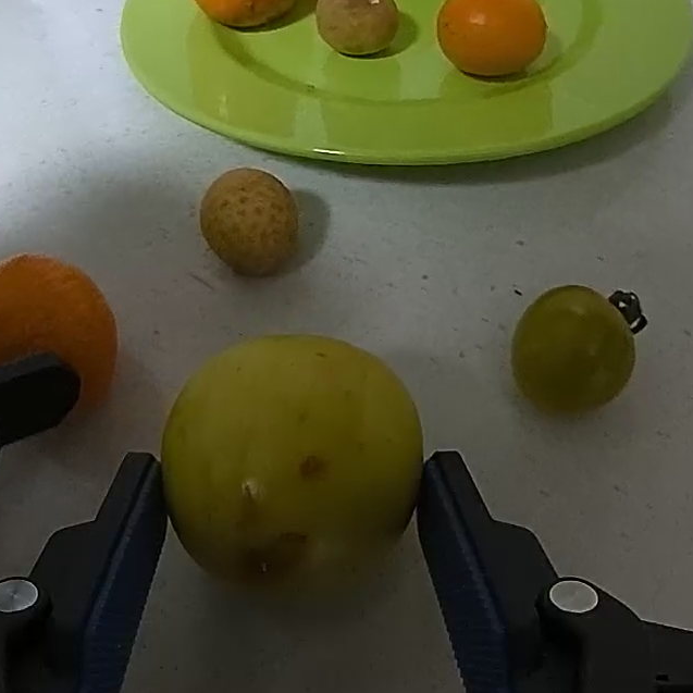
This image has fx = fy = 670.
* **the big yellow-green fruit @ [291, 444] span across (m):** 0.04
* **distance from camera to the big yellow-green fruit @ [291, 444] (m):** 0.10
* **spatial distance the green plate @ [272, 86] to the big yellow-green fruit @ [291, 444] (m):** 0.14
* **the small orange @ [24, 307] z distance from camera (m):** 0.14
